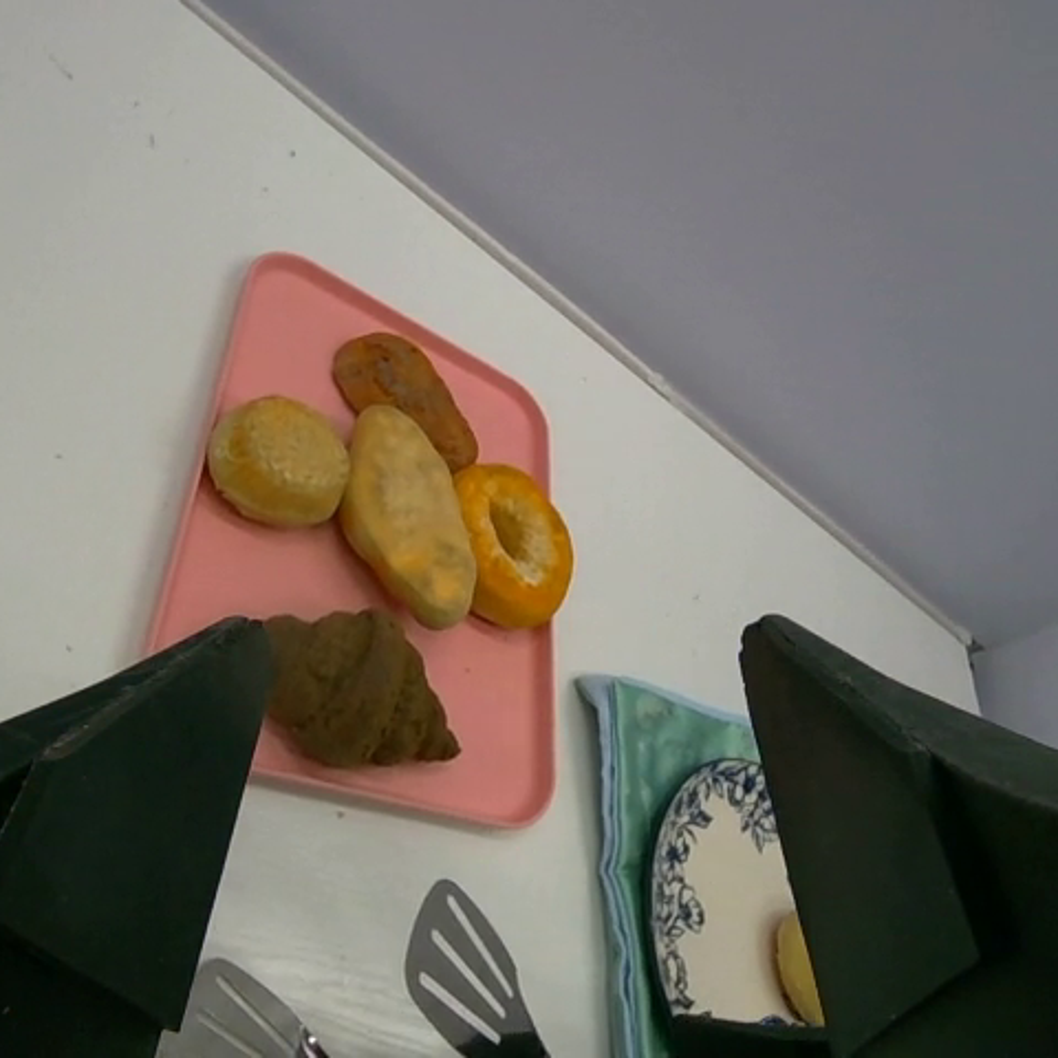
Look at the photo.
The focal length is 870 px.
Answer: to be horizontally centred in the photo, the bread at pixel column 276, row 457 moves right.
The side of the image the pink tray at pixel column 232, row 563 must move toward to reach the green cloth at pixel column 657, row 737 is the right.
In the image, the pink tray at pixel column 232, row 563 is, relative to the blue-flowered plate at pixel column 721, row 898, on the left.
